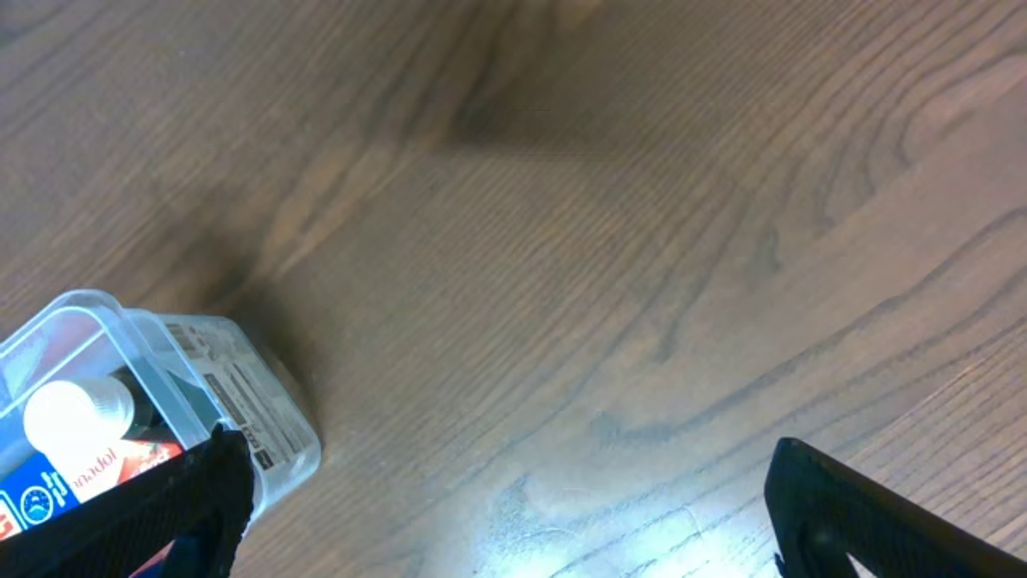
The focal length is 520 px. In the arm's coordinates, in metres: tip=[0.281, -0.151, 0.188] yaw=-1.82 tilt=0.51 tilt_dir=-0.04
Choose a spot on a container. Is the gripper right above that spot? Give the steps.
Container: at (194, 362)
Spot straight below the gripper: (552, 375)
Offset right in the picture ≈ -0.167 m
Offset up in the picture ≈ 0.010 m
Picture right, in the arm's axes = (cos(yaw), sin(yaw)) = (cos(-1.82), sin(-1.82)) = (-0.247, -0.969)
Picture up, in the arm's axes = (-sin(yaw), cos(yaw)) = (0.969, -0.247)
Move = offset right * picture right + offset up * picture up = -0.167 * (-0.247, -0.969) + 0.010 * (0.969, -0.247) = (0.051, 0.159) m
Target = tip + move = (0.281, -0.151) + (0.051, 0.159) = (0.332, 0.008) m
Distance to move = sqrt(0.051^2 + 0.159^2) = 0.167 m
Lined up (within 0.02 m)? 0.167 >= 0.02, so no
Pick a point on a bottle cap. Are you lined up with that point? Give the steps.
Bottle cap: at (81, 411)
Spot straight below the gripper: (552, 375)
Offset right in the picture ≈ -0.177 m
Offset up in the picture ≈ -0.006 m
Picture right, in the arm's axes = (cos(yaw), sin(yaw)) = (cos(-1.82), sin(-1.82)) = (-0.247, -0.969)
Picture up, in the arm's axes = (-sin(yaw), cos(yaw)) = (0.969, -0.247)
Move = offset right * picture right + offset up * picture up = -0.177 * (-0.247, -0.969) + (-0.006) * (0.969, -0.247) = (0.038, 0.173) m
Target = tip + move = (0.281, -0.151) + (0.038, 0.173) = (0.319, 0.022) m
Distance to move = sqrt(0.038^2 + 0.173^2) = 0.177 m
Lined up (within 0.02 m)? 0.177 >= 0.02, so no
